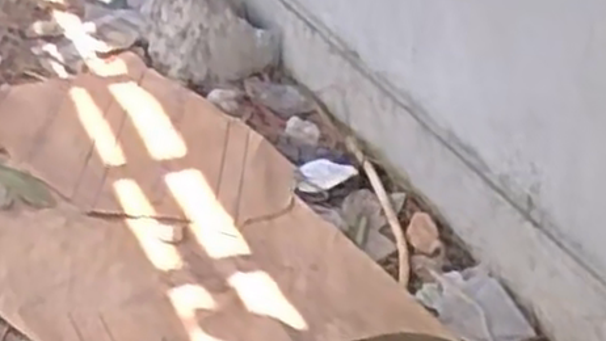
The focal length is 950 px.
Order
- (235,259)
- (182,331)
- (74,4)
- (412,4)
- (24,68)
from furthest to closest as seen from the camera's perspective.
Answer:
(74,4), (24,68), (412,4), (235,259), (182,331)

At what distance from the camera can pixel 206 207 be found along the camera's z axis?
4.765ft

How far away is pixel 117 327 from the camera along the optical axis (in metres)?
1.203

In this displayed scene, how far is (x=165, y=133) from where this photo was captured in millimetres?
1595

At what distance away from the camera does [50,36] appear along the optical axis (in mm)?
1834

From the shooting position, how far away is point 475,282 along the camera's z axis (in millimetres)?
1386

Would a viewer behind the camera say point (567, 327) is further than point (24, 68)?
No

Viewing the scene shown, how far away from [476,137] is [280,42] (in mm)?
575

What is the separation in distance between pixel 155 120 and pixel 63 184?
238 millimetres

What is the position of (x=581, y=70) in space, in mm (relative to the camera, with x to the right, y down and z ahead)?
(338, -122, 1164)

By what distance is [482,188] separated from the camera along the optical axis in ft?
4.587

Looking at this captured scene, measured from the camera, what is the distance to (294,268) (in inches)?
54.88

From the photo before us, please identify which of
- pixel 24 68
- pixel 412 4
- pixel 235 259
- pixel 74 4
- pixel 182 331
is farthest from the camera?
pixel 74 4

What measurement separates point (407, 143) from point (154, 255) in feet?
1.526

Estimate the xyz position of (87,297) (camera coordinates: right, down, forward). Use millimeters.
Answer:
(-283, 166, 1245)

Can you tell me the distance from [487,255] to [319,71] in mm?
525

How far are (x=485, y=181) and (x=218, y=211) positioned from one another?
40.0 centimetres

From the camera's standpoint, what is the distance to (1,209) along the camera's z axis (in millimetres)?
1347

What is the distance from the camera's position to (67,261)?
129.0 centimetres

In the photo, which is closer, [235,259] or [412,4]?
[235,259]

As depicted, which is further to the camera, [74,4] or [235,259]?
[74,4]

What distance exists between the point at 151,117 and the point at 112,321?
50.3 centimetres

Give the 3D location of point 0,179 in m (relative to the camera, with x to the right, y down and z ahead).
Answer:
(-0.448, 0.013, 1.398)
